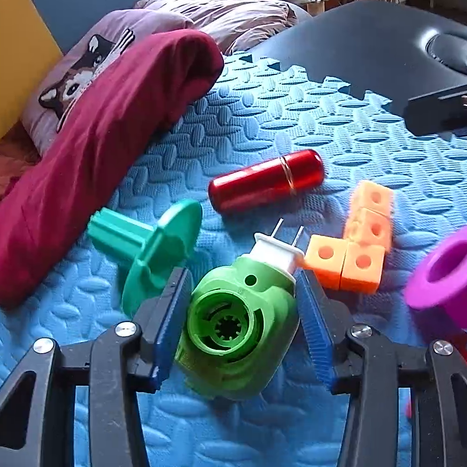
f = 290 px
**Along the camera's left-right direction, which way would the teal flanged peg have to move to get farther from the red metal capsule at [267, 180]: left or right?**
Left

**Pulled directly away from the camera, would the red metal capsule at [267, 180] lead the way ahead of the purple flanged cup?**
Yes

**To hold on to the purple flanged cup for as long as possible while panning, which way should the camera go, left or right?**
Right

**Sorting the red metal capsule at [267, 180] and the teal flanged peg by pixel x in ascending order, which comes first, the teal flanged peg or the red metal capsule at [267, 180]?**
The teal flanged peg

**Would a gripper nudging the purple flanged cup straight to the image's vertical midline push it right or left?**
Left

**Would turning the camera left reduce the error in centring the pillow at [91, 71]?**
Yes

